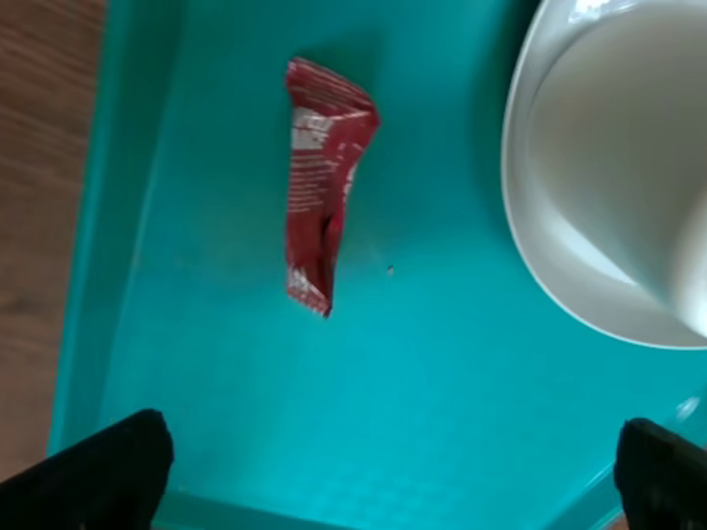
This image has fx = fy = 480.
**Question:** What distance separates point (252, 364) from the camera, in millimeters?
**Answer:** Around 226mm.

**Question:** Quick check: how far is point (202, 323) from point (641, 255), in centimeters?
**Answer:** Somewhere around 17.3cm.

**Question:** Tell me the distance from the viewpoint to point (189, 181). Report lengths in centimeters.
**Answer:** 17.7cm from the camera.

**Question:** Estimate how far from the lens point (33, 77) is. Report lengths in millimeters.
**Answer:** Roughly 163mm from the viewpoint.

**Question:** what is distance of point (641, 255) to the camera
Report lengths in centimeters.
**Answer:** Roughly 10.2cm.

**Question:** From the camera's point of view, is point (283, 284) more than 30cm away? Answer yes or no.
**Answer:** no

